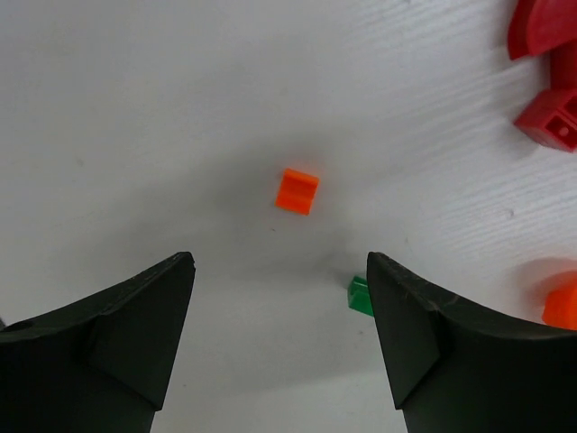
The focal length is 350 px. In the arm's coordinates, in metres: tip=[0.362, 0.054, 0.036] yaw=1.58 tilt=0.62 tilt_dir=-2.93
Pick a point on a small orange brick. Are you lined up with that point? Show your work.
Small orange brick: pixel (297, 190)
Where the gripper would land if lowered straight down: (285, 241)
Offset right in the picture ≈ 0.005 m
Offset up in the picture ≈ 0.026 m
Picture right, in the arm's axes = (cos(yaw), sin(yaw)) = (cos(1.58), sin(1.58)) = (-0.009, 1.000)
Picture up, in the arm's axes = (-sin(yaw), cos(yaw)) = (-1.000, -0.009)
Move = offset right × picture right + offset up × picture up = 0.005 × (-0.009, 1.000) + 0.026 × (-1.000, -0.009) = (-0.026, 0.005) m
New position = tip + move = (0.362, 0.054) + (-0.026, 0.005) = (0.336, 0.059) m
Length of the move = √((-0.026)² + 0.005²) = 0.026 m
Lined up (within 0.02 m)? 0.026 ≥ 0.02, so no
